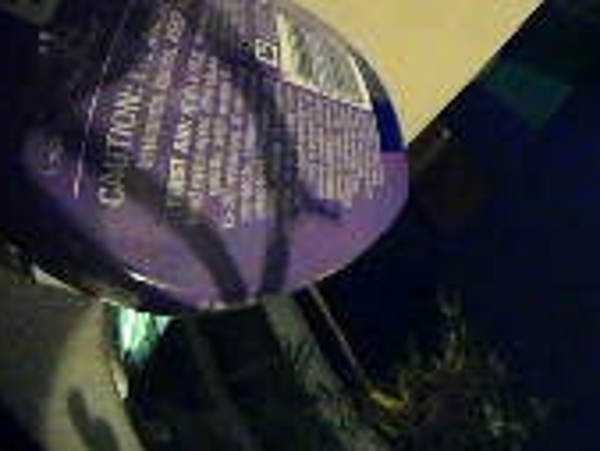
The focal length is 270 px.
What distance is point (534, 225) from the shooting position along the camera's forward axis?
38.51 inches

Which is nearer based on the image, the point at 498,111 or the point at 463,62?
the point at 463,62

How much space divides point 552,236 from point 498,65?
1.014m

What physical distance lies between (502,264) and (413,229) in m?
0.592

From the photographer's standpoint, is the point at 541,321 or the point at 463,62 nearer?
the point at 463,62

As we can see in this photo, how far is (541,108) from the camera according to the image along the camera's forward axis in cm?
87.8

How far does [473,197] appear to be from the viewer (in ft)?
4.151

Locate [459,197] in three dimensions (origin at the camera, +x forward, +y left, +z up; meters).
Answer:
(1.341, -0.879, 0.103)

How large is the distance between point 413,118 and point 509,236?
104.1 centimetres

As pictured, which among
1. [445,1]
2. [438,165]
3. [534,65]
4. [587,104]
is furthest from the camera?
[438,165]

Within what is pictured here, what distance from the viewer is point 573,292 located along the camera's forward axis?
2.684 feet

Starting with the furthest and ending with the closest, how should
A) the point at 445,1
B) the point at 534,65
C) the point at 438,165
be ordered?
the point at 438,165
the point at 534,65
the point at 445,1

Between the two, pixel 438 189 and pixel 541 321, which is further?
pixel 438 189

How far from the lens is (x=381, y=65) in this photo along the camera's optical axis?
13.22 inches

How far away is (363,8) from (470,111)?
1387mm

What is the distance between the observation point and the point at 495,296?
45.89 inches

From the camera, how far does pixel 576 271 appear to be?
2.637 ft

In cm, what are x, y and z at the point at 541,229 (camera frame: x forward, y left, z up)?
(94.8, -106.6, -13.2)

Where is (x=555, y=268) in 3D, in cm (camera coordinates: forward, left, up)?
(89.3, -106.5, -32.4)

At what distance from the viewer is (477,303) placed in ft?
4.104

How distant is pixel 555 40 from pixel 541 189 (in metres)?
0.719

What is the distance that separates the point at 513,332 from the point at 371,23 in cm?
147.9

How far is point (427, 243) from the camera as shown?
1.526 metres
